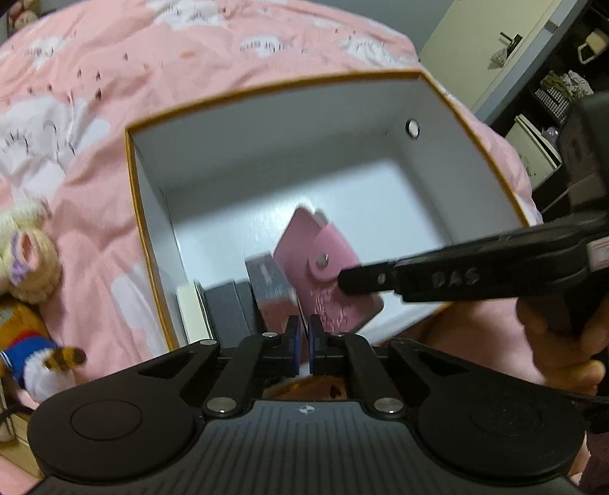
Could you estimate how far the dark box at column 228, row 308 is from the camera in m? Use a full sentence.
The z-distance from the camera to the dark box at column 228, row 308 is 0.186m.
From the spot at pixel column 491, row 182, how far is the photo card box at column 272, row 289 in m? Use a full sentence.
The spot at pixel column 491, row 182 and the photo card box at column 272, row 289 sit about 0.229m from each other.
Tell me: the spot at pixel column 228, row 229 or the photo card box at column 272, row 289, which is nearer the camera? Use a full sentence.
Depth-wise, of the spot at pixel column 228, row 229 and the photo card box at column 272, row 289, the nearer is the photo card box at column 272, row 289.
